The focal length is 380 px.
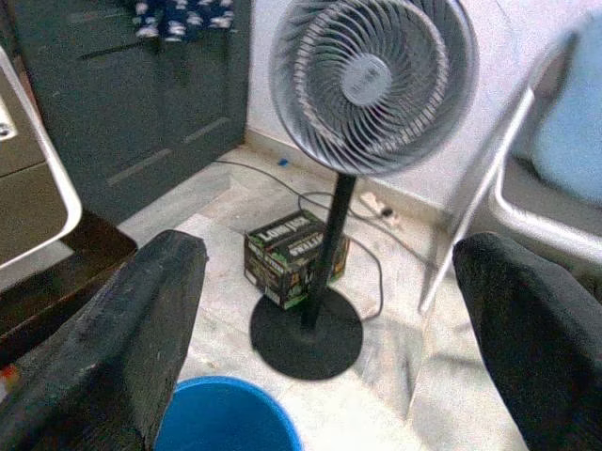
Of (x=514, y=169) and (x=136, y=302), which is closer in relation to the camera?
(x=136, y=302)

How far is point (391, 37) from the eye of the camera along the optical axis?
0.454m

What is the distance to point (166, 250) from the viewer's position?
0.081 meters

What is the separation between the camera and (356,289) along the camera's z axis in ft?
3.487

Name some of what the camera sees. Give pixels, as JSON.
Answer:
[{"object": "cable", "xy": [378, 260]}]

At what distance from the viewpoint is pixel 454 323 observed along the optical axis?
3.317ft

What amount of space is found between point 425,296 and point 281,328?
0.422 m

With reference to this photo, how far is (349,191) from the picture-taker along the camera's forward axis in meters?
0.685

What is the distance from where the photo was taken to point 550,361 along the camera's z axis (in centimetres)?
6.5

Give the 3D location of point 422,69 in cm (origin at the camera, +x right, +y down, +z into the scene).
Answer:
(14.7, -18.6, 45.8)

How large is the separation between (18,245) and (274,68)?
1.160ft

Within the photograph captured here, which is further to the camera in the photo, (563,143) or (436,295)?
(436,295)

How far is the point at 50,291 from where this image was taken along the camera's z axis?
47.5 centimetres

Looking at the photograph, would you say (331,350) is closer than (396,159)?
No

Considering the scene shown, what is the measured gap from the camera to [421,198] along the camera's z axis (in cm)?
130.4

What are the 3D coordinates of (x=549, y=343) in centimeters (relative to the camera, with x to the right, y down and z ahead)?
(4.2, 2.0, 6.5)

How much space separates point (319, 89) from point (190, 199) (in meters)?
0.873

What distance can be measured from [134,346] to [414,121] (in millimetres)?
478
